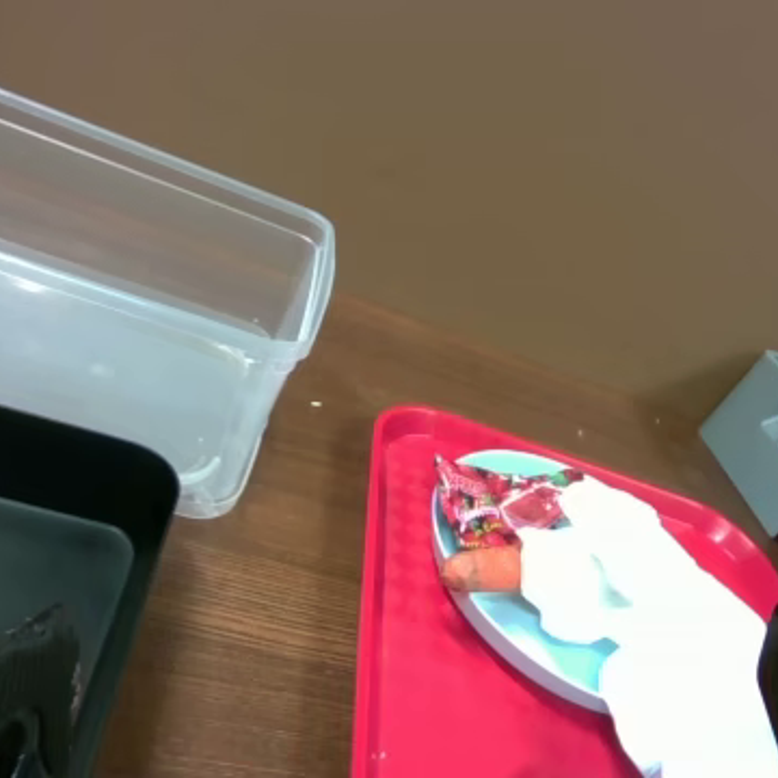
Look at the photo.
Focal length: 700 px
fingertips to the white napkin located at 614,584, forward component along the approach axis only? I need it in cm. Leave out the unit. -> 19.5
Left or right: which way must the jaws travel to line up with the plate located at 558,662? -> right
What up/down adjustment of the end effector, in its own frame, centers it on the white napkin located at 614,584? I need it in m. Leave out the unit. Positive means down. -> 0.162
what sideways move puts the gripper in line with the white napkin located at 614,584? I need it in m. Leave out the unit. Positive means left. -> -0.092
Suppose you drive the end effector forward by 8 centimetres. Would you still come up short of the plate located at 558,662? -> Yes
